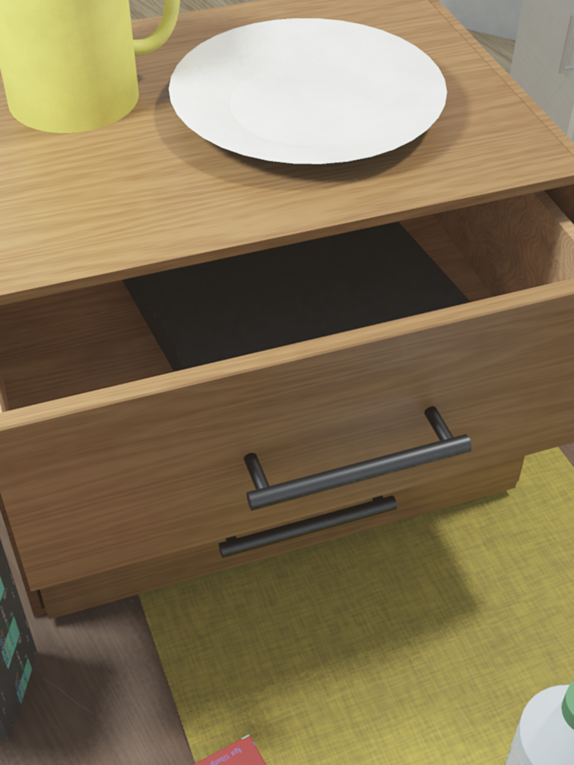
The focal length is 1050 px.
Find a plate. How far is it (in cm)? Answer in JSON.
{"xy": [308, 90], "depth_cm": 71.9}
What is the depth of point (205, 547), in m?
0.783
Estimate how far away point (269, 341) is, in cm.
72.6
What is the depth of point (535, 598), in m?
0.806
